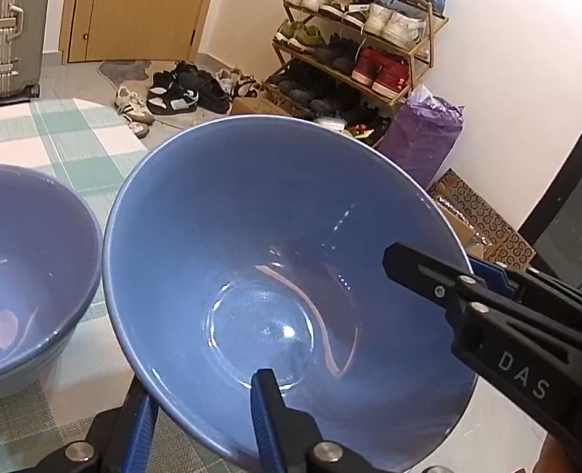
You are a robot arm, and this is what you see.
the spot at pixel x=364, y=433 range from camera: 15.5 cm
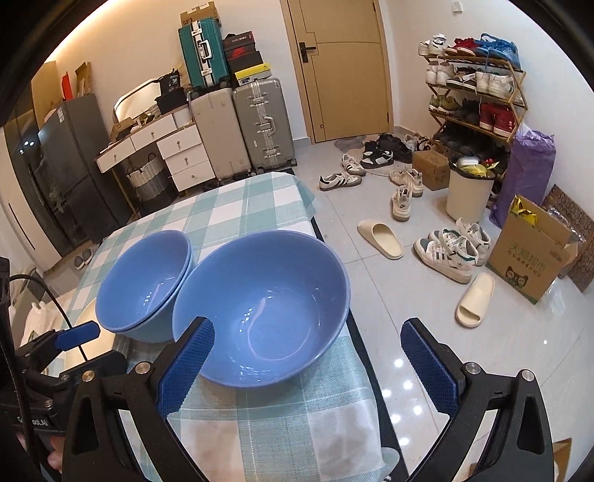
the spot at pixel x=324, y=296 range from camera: 25.7 cm
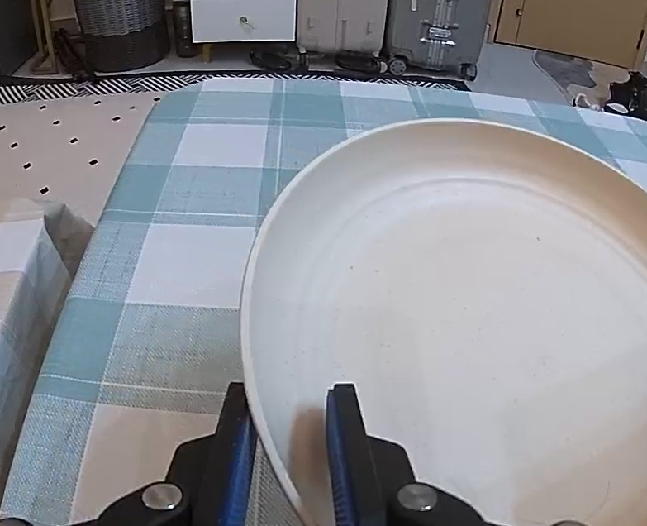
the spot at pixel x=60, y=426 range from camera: 27.6 cm
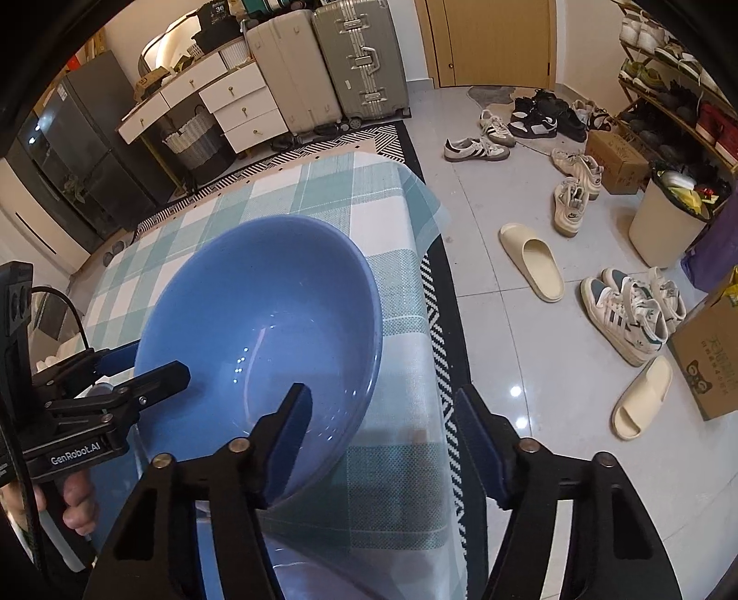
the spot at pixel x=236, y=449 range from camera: 7.1 cm
